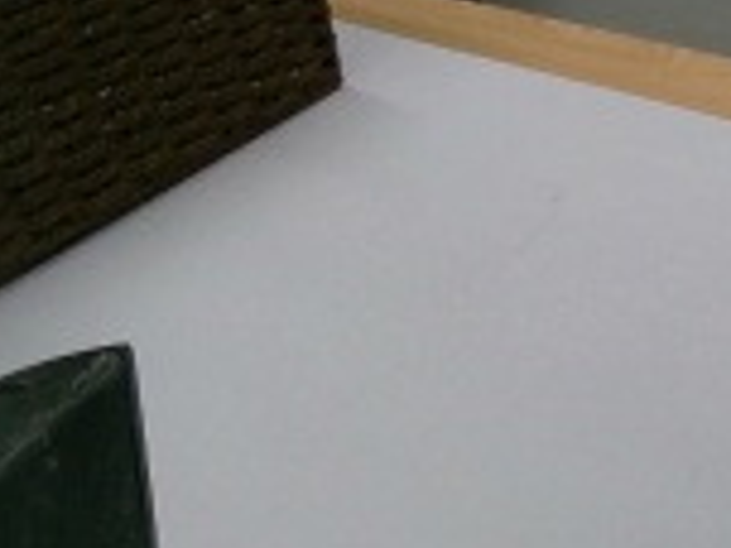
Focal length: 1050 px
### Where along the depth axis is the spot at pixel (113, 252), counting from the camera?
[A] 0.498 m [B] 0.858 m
A

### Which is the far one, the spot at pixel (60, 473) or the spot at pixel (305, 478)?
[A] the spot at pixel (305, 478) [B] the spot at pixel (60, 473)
A

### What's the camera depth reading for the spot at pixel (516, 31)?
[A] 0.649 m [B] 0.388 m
A

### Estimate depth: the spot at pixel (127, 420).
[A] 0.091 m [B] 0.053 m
A

